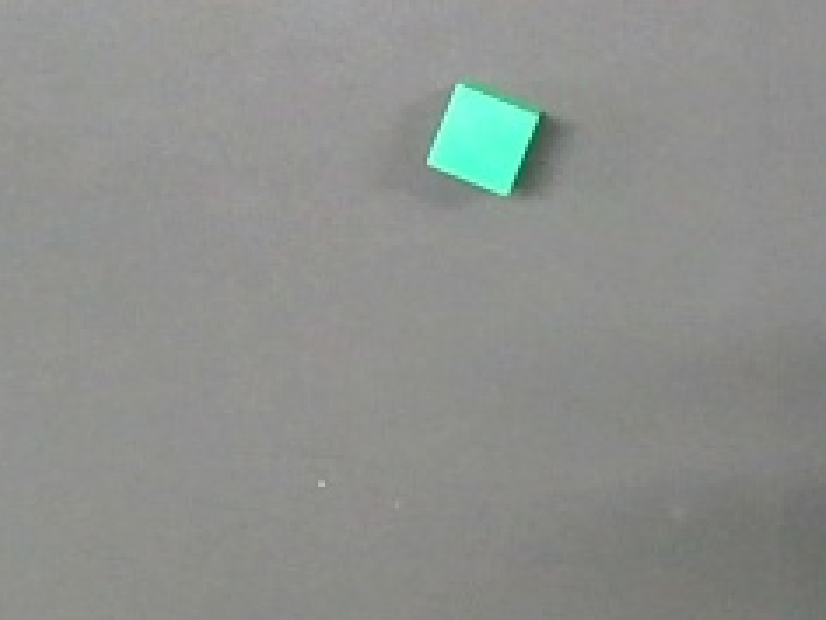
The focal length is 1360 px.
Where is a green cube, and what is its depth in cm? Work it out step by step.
Pixel: (488, 127)
Edge pixels: (441, 121), (525, 155)
Apparent span = √((525 − 441)² + (155 − 121)²) = 91 px
Physical span ≈ 3.6 cm
Depth = focal length × physical span ÷ apparent span = 1360 × 3.6 ÷ 91 = 53.8 cm
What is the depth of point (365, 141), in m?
0.57
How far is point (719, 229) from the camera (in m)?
0.58
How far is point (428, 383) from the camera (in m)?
0.60
